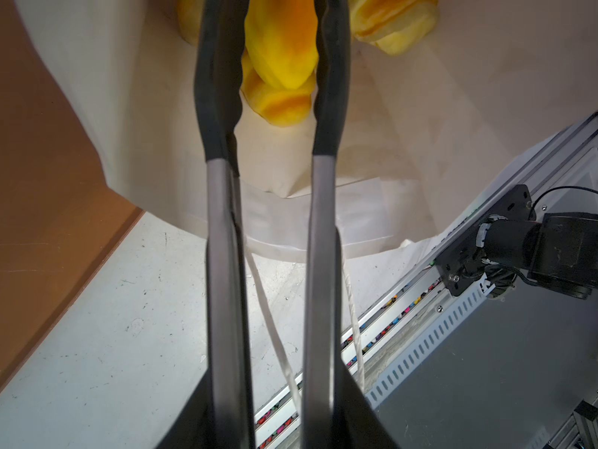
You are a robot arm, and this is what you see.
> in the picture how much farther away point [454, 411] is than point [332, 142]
Roughly 381 millimeters.
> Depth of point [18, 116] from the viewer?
Roughly 197 millimeters.
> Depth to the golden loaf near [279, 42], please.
Roughly 150 millimeters.
